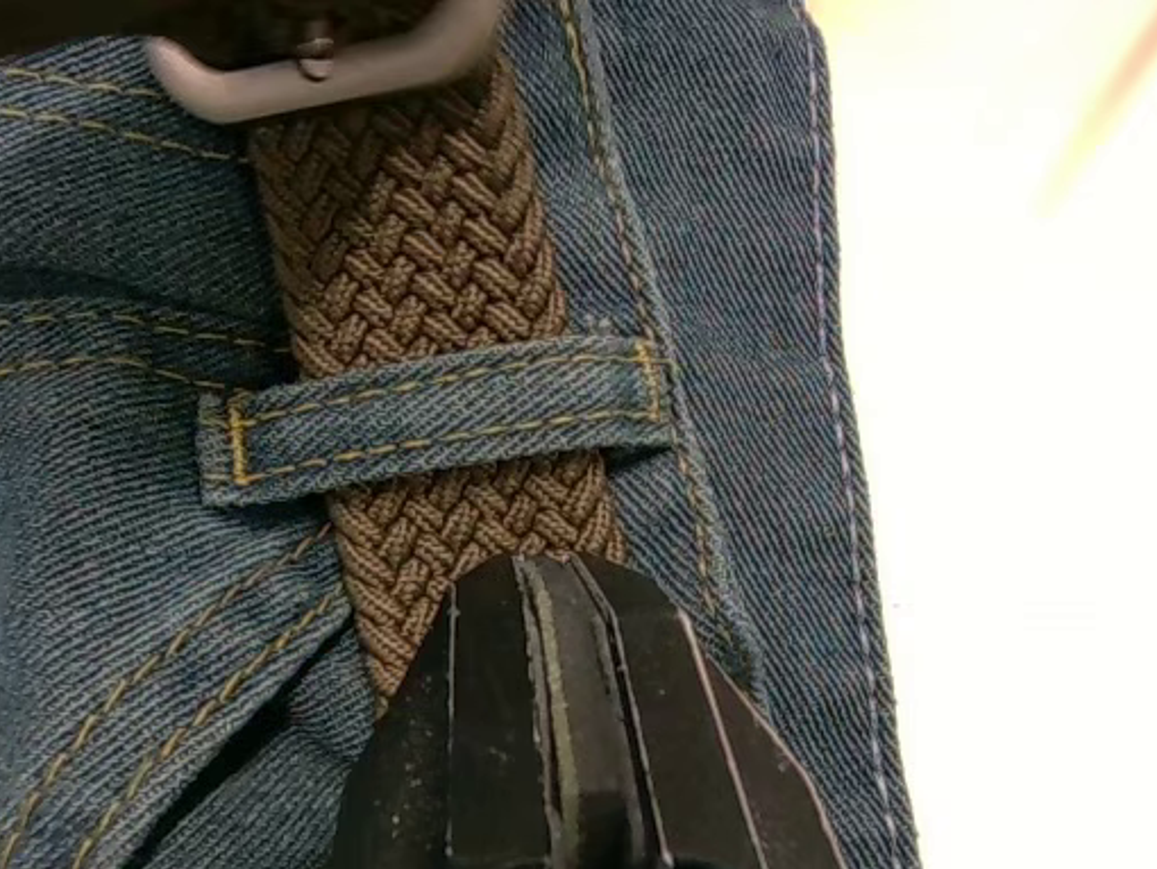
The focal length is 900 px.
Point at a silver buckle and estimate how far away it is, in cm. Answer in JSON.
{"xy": [214, 103], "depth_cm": 8.6}
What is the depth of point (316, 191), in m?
0.092
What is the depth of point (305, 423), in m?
0.093
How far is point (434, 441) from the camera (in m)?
0.093
